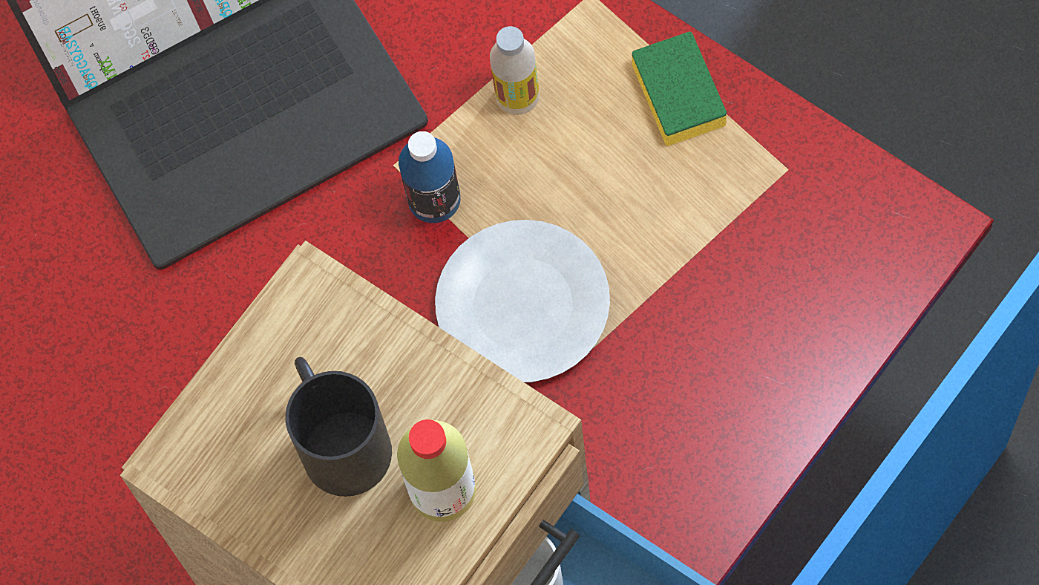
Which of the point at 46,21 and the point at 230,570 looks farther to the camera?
the point at 46,21

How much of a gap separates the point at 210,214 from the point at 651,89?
1.708ft

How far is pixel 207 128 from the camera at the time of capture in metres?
2.824

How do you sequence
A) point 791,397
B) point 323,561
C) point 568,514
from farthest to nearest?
point 791,397 → point 568,514 → point 323,561

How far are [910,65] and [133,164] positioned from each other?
1250 millimetres

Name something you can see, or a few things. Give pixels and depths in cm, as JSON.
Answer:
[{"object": "laptop", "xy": [217, 104], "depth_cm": 283.5}, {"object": "mug", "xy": [338, 430], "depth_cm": 217.0}]

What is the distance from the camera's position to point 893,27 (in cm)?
355.7

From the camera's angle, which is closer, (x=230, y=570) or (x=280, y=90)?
(x=230, y=570)

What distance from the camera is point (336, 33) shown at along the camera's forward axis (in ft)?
9.387

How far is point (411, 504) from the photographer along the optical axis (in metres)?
2.144

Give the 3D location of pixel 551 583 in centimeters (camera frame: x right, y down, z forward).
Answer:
(2.9, 26.8, 225.3)

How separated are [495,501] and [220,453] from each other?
0.250m

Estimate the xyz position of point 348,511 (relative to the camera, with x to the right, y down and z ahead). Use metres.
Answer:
(-0.150, 0.192, 2.145)

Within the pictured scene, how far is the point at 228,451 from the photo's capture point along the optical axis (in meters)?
2.173

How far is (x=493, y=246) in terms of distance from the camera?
2748 mm

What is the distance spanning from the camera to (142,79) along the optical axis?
9.364 feet

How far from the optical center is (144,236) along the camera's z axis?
9.117 ft

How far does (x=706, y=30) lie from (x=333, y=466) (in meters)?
1.649
